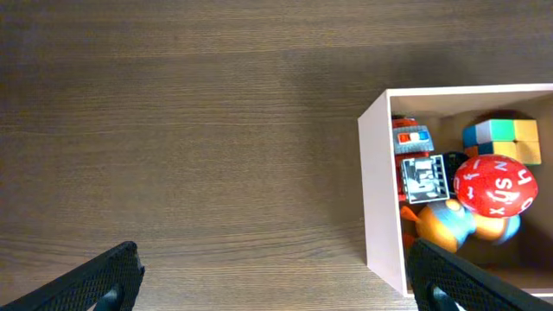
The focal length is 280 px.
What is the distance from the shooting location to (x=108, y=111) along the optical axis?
1.252 feet

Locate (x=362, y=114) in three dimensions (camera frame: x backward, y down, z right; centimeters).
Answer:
(-34.4, -5.1, 10.5)

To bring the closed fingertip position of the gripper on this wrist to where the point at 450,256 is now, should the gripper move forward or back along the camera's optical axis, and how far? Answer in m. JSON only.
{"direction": "back", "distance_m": 0.017}

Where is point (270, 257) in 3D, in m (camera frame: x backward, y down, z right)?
(-0.342, 0.124, -0.008)

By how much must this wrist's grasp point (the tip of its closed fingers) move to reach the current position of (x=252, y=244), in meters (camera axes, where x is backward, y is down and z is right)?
(-0.250, 0.075, -0.029)

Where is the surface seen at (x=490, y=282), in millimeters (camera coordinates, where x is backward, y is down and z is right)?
(-64, 29, 49)

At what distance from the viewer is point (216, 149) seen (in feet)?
1.207

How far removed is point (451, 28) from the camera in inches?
15.04

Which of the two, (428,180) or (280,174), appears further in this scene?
(280,174)

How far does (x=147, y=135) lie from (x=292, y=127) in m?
0.194

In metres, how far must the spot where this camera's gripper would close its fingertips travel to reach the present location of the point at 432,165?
0.234

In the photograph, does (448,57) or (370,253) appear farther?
(448,57)

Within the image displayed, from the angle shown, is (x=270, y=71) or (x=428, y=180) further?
(x=270, y=71)

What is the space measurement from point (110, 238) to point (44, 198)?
107 mm

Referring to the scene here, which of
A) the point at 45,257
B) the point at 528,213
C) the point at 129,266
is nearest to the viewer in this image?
the point at 129,266

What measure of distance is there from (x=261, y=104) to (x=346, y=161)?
135 mm

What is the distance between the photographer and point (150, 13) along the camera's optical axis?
1.327ft

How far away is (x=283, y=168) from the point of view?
361 mm

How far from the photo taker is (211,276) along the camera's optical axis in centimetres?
34.0

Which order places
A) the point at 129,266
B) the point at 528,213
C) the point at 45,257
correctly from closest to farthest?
the point at 129,266, the point at 528,213, the point at 45,257

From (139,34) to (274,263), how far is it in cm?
36.6

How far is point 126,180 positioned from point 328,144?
26.7cm

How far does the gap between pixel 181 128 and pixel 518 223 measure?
0.402 metres

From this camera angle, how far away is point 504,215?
266 mm

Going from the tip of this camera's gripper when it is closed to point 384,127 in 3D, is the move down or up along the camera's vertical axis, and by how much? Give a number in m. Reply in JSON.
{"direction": "up", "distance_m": 0.061}

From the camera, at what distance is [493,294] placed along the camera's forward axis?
6.0 centimetres

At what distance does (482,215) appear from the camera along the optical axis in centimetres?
27.4
